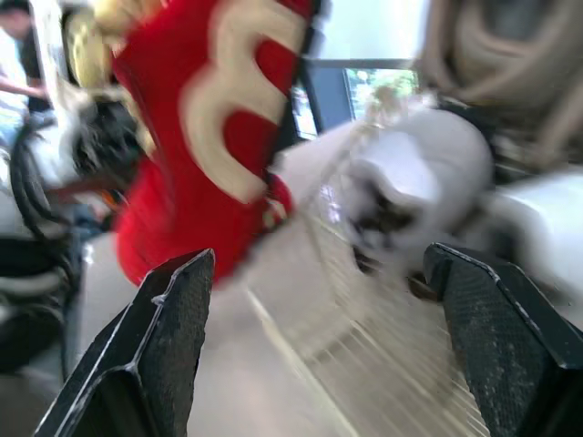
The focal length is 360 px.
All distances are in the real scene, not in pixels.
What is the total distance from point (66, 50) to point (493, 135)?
22.2 cm

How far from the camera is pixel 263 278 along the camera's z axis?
0.422 meters

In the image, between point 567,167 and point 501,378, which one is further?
point 567,167

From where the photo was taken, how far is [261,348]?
34.4cm

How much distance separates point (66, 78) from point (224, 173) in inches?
5.41

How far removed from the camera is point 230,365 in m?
0.338

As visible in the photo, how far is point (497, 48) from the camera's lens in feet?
0.493

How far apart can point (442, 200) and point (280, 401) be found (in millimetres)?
231

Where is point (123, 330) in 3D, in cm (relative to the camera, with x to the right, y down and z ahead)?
(-3.0, 2.0, 6.3)

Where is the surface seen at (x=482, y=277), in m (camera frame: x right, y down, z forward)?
(0.041, 0.012, 0.077)

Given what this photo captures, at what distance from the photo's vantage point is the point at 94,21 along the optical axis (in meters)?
0.190

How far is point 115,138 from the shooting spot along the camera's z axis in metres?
0.202

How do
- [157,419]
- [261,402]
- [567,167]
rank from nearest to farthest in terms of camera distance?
[157,419], [567,167], [261,402]

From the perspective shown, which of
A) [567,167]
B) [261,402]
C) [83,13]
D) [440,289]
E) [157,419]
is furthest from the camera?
[261,402]

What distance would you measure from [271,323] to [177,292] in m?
0.305

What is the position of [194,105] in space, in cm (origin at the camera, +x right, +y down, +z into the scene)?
(-3.5, -4.1, 12.5)

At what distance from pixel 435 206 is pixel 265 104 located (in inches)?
3.18

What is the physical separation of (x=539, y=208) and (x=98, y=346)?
0.120 metres

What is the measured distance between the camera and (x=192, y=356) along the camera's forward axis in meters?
0.081

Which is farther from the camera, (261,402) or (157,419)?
(261,402)

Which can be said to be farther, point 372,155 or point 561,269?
point 372,155

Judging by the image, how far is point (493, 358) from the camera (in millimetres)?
72

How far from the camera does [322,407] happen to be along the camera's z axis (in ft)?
0.928
